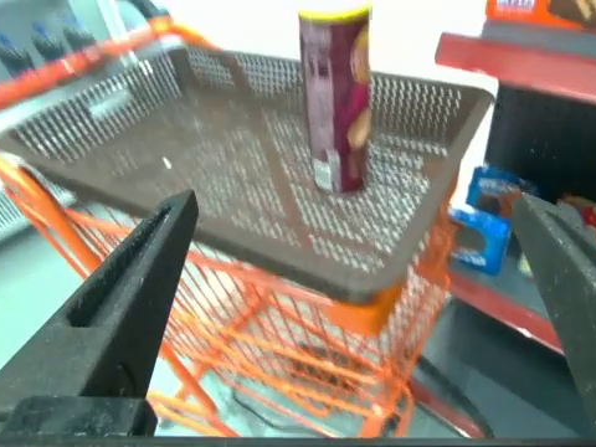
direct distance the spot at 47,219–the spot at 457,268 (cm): 65.9
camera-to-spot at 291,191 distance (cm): 52.2
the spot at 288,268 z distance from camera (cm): 33.8
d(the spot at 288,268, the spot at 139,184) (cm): 32.1
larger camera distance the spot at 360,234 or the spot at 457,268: spot at 457,268
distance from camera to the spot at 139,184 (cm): 56.5
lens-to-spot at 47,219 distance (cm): 50.9
